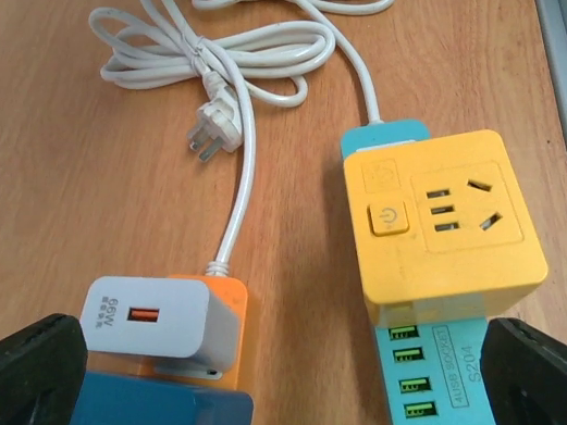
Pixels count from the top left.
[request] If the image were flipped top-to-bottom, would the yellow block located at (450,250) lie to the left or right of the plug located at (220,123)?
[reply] right
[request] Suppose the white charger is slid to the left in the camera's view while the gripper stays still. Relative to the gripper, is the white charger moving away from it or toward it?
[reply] away from it
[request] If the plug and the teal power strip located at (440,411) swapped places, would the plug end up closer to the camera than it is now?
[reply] yes
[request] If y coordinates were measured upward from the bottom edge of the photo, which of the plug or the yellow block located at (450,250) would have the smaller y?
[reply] the yellow block
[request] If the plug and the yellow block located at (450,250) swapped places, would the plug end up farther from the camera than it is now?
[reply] no
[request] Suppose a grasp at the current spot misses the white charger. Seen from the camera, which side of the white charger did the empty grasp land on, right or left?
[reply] right
